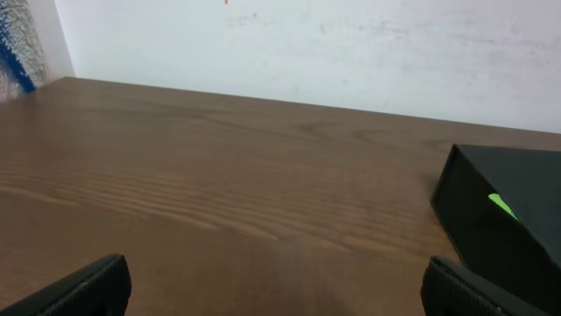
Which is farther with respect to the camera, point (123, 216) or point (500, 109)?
point (500, 109)

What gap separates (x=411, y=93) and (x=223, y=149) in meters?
0.360

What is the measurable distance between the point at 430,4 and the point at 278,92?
293 millimetres

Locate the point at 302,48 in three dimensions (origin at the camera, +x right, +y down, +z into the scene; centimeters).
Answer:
(3.9, -19.6, 57.6)

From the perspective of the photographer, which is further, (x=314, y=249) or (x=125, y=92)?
(x=125, y=92)

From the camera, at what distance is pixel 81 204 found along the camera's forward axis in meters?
0.344

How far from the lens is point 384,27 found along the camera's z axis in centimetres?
53.6

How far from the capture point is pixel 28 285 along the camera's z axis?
0.260 meters

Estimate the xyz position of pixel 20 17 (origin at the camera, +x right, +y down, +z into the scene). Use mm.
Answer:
(-472, -255, 564)

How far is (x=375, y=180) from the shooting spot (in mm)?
416

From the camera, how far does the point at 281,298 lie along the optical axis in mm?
267

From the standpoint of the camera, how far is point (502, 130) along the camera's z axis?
0.569 meters

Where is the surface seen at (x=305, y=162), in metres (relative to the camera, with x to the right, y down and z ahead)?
(0.034, 0.007, 0.442)

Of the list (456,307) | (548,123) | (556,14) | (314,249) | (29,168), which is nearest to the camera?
(456,307)

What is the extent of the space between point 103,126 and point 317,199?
0.356 m

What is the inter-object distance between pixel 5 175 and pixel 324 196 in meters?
0.389

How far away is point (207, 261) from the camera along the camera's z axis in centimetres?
29.4

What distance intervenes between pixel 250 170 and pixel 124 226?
163mm

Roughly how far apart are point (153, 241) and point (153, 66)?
1.466 ft

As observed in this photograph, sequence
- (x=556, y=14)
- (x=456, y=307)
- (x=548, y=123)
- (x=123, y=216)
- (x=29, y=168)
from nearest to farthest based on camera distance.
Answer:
(x=456, y=307) → (x=123, y=216) → (x=29, y=168) → (x=556, y=14) → (x=548, y=123)

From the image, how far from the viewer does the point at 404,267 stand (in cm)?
30.2

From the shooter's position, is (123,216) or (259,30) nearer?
(123,216)

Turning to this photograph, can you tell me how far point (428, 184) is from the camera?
0.416m
